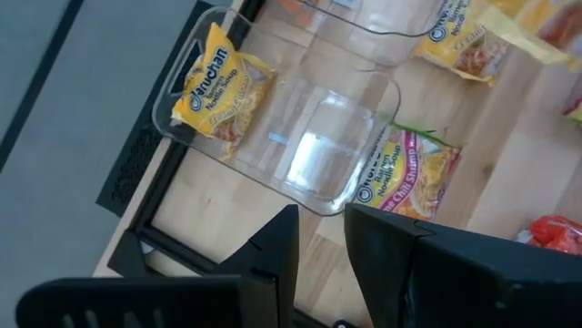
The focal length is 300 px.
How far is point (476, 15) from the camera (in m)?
0.369
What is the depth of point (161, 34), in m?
1.393
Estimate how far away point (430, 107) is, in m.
0.409
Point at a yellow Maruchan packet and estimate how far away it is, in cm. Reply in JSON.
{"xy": [229, 77], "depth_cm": 36.5}
